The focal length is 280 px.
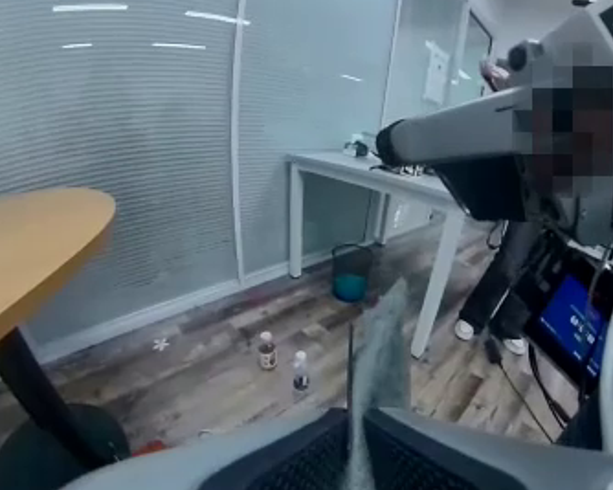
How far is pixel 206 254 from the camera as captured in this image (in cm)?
141.9

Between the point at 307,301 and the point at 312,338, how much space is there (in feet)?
0.975

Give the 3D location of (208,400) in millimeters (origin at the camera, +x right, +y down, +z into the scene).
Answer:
(-380, 566, 922)

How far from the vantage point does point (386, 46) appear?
1643mm

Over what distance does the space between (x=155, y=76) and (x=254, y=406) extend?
131.4 cm

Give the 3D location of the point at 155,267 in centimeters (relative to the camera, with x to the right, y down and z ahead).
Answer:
(-72.1, 9.4, 126.2)

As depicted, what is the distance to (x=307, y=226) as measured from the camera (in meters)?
1.776

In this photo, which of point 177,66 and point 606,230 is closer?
point 606,230

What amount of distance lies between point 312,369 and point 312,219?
3.231 ft

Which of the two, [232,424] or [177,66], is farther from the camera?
[177,66]

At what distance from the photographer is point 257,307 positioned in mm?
1467

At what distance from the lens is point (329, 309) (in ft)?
4.804

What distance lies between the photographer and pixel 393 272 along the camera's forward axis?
189.8 centimetres

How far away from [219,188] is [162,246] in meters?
0.383

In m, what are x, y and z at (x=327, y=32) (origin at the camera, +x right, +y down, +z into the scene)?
(0.079, -1.184, 1.351)

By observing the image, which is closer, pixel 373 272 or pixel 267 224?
pixel 267 224

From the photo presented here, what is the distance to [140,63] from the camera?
36.25 inches

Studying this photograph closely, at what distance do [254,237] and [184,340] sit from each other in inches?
25.78

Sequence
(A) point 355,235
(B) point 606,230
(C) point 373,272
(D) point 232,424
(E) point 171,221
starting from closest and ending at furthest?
(B) point 606,230, (D) point 232,424, (E) point 171,221, (C) point 373,272, (A) point 355,235

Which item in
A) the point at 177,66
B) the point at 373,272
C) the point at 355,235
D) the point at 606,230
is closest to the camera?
the point at 606,230

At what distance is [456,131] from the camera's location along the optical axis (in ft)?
0.376

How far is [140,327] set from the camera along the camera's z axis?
1.273 m

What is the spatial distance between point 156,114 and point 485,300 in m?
1.744
